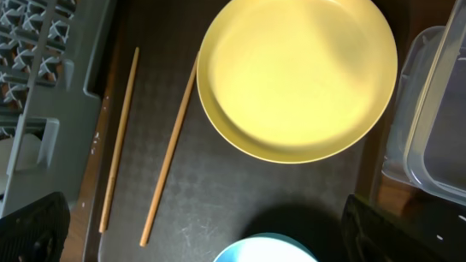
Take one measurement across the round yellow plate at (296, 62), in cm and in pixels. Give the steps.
Real size ~ 18.9 cm
Edges: (197, 68), (396, 68)
Apparent size = 396 - 197 = 199 px
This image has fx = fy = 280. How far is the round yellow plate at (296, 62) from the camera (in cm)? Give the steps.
Distance from the camera = focal length * real size / apparent size = 280 * 18.9 / 199 = 26.6 cm
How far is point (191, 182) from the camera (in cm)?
31.9
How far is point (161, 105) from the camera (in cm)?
33.8
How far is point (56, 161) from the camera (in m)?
0.331
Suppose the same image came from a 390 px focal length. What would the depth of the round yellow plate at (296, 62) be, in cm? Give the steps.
Distance from the camera = focal length * real size / apparent size = 390 * 18.9 / 199 = 37.0 cm
